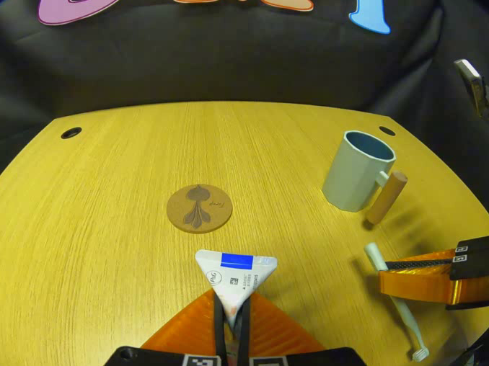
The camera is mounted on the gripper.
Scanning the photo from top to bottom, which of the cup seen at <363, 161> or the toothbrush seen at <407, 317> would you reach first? The cup.
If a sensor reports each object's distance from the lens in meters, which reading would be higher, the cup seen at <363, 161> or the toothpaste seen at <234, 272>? The cup.
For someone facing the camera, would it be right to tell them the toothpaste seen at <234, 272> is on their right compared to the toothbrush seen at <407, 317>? Yes.
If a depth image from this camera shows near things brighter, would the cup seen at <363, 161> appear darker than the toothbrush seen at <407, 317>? Yes.
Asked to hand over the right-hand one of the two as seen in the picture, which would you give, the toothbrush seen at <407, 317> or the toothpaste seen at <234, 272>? The toothbrush.
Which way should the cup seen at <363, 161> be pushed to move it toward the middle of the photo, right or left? Left.
